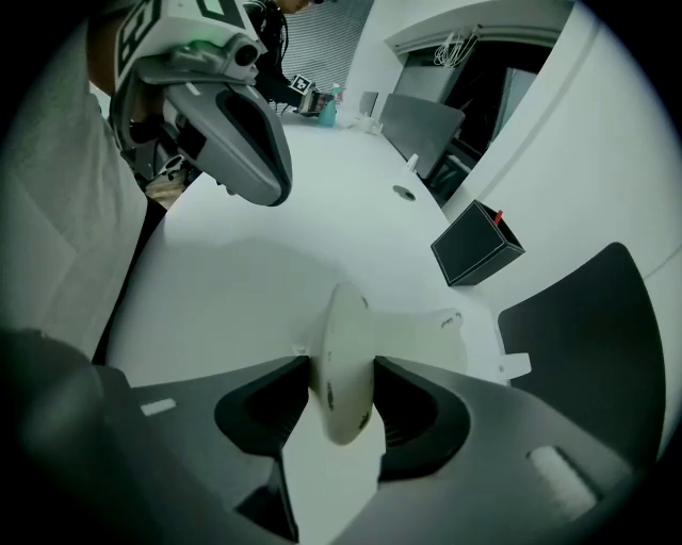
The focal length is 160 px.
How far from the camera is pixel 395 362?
0.272ft

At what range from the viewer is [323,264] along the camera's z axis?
0.658 ft

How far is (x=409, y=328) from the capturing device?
18.3 cm

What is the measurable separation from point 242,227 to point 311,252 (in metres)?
0.107

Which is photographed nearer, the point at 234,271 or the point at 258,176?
the point at 258,176

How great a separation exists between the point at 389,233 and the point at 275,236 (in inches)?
7.20

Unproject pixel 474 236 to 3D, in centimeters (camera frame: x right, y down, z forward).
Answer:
(19.1, -4.9, 19.0)

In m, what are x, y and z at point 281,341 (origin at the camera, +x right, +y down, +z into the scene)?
(-0.058, 0.068, 0.143)

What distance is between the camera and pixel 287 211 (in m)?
0.236

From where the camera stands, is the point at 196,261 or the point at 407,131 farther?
the point at 407,131

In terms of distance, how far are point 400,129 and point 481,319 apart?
2.559 feet

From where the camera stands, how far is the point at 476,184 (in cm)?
40.4

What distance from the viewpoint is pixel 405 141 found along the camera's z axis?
1.695 ft

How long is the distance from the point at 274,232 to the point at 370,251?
0.139 metres

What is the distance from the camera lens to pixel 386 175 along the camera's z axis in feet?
1.326

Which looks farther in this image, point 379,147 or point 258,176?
point 379,147

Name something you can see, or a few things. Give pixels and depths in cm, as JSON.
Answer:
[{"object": "black box", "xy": [476, 245], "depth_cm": 18.7}]

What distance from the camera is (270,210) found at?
0.748 ft
